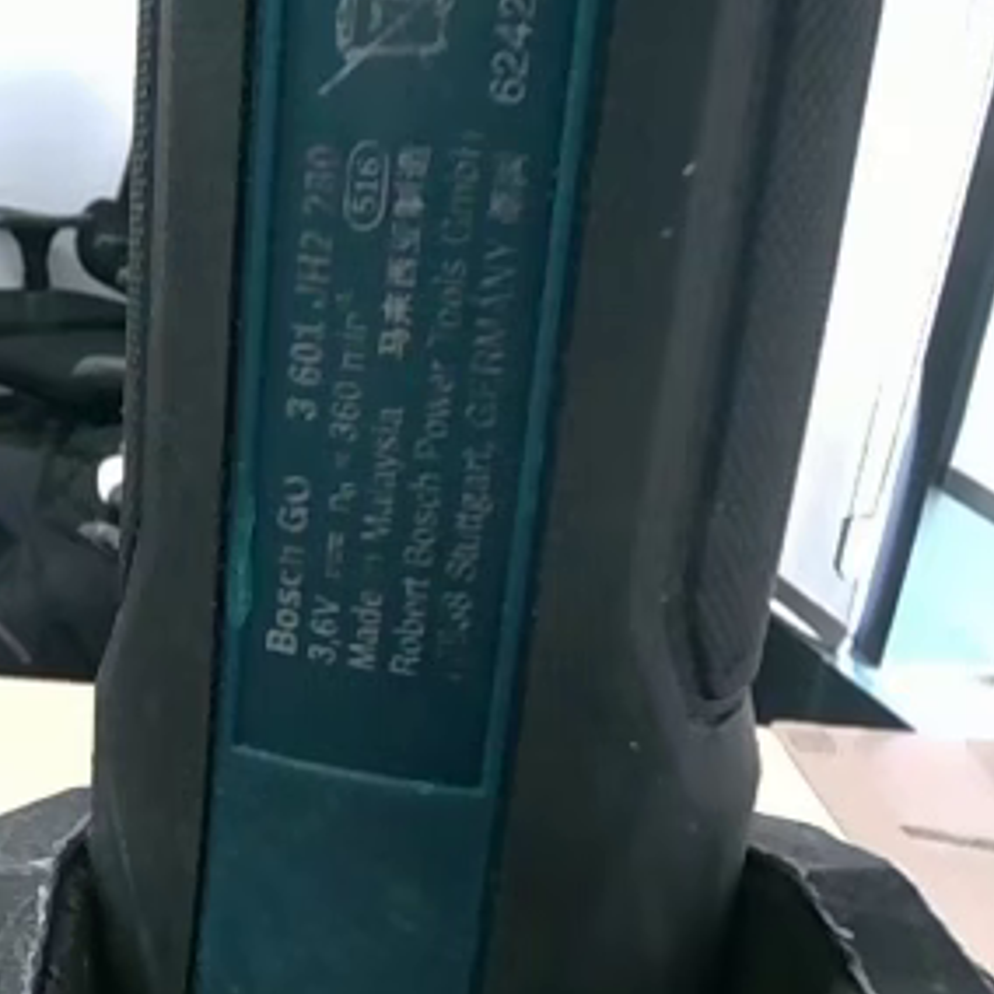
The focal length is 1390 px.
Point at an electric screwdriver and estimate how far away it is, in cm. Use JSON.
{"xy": [498, 117], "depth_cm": 5.8}
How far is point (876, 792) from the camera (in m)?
0.603
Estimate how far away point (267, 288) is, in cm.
6.2
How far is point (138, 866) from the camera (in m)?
0.072
